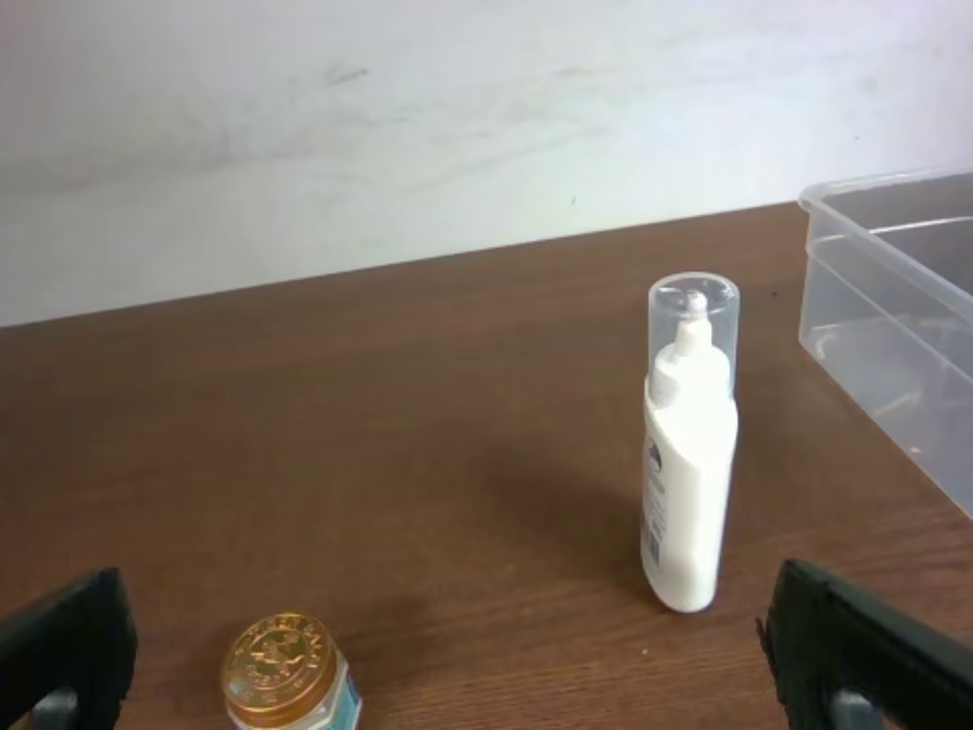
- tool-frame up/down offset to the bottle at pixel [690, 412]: 1.6 in down
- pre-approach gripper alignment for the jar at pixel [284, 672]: 2.2 in left, then 4.6 in down
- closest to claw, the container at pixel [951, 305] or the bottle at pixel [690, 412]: the bottle
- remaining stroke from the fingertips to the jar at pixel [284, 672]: 3.2 in
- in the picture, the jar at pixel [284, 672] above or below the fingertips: below
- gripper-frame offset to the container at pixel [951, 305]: 8.2 in right, then 1.0 in down, then 7.3 in forward
